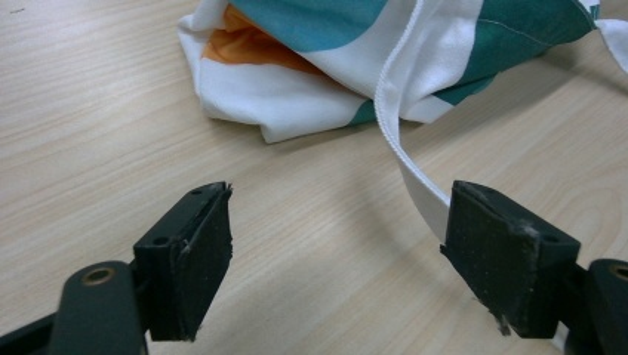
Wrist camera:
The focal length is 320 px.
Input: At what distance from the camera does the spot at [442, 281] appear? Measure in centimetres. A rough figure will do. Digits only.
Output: 14
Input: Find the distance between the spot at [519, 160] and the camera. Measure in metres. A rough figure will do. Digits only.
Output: 0.20
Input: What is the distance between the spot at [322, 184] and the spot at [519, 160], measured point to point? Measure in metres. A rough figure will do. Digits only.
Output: 0.13
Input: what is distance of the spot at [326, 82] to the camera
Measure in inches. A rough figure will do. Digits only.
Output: 7
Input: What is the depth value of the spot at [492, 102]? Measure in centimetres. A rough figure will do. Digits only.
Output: 23
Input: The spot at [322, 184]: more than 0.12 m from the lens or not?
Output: Yes.
